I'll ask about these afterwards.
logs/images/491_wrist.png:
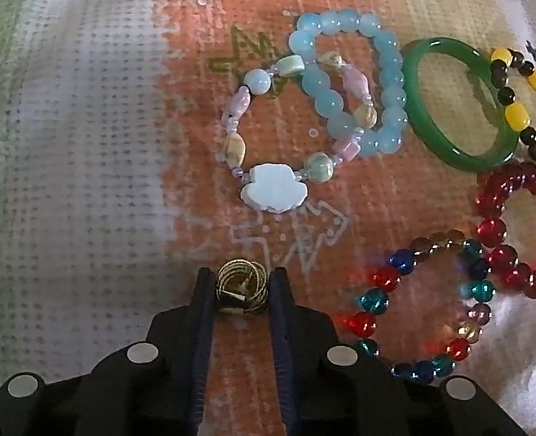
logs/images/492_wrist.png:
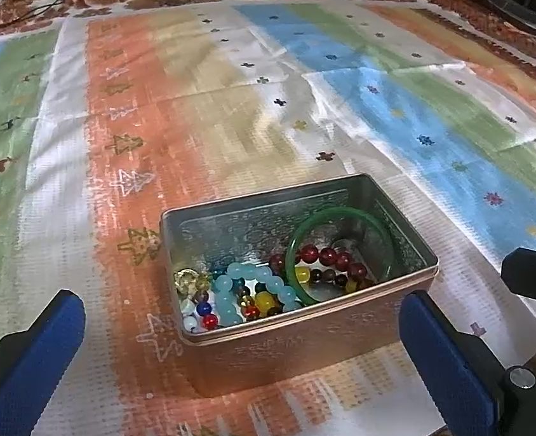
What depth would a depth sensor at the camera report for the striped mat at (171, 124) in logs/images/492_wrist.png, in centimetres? 41.1
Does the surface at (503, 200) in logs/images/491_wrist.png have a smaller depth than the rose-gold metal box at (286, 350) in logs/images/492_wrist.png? Yes
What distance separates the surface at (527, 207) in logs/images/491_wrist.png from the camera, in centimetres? 16.3
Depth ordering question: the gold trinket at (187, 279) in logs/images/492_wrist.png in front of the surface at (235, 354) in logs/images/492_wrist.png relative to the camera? No
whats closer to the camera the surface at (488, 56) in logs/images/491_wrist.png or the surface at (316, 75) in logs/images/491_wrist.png surface at (316, 75) in logs/images/491_wrist.png
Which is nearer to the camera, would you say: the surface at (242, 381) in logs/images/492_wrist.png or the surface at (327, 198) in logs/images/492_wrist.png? surface at (242, 381) in logs/images/492_wrist.png
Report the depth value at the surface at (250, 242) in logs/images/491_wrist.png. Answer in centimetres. 12.9
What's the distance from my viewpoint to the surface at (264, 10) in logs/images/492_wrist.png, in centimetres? 74.4
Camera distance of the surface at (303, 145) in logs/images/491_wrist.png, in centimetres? 14.3
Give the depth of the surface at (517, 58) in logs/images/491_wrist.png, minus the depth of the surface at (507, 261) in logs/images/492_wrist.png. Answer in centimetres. 5.7
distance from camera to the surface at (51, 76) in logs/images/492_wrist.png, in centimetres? 49.4
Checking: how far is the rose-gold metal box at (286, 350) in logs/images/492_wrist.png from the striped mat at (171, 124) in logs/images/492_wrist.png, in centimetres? 30.1
